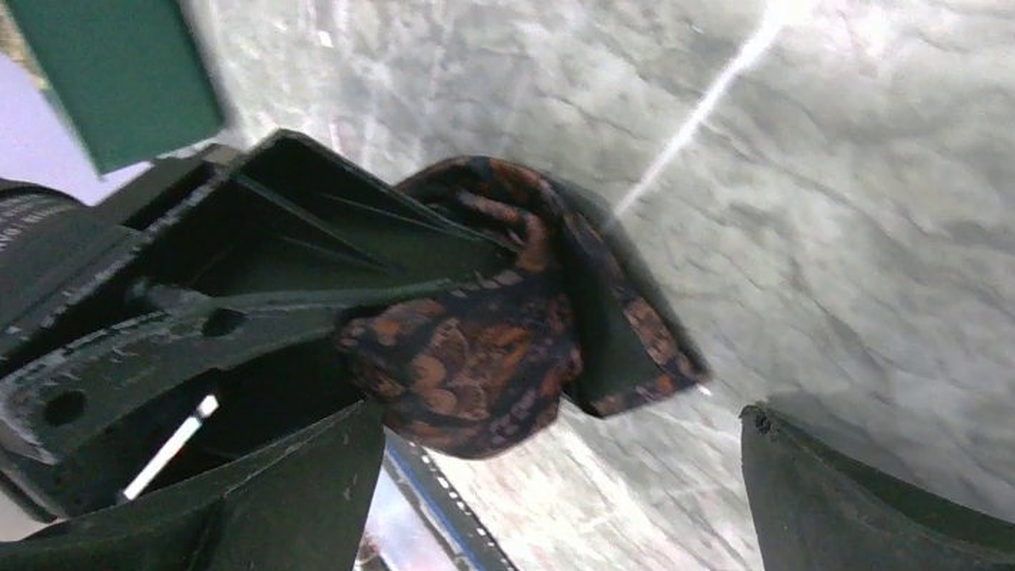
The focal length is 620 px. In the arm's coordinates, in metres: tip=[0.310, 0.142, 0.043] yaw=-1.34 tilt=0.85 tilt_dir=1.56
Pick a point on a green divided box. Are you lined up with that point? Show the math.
Green divided box: at (110, 46)
Where the gripper would land if lowered straight down: (644, 364)
Error right in the image ≈ -0.400 m
Error up in the image ≈ 0.013 m
Image right, in the arm's axes = (cos(yaw), sin(yaw)) = (cos(-1.34), sin(-1.34)) = (0.229, -0.973)
Image up, in the arm's axes = (-sin(yaw), cos(yaw)) = (0.973, 0.229)
Move = error right × image right + error up × image up = -0.400 × (0.229, -0.973) + 0.013 × (0.973, 0.229) = (-0.079, 0.392) m
Target = tip + move = (0.310, 0.142) + (-0.079, 0.392) = (0.231, 0.534) m
Length of the move = √((-0.079)² + 0.392²) = 0.400 m
Lined up (within 0.02 m)? 0.400 ≥ 0.02, so no
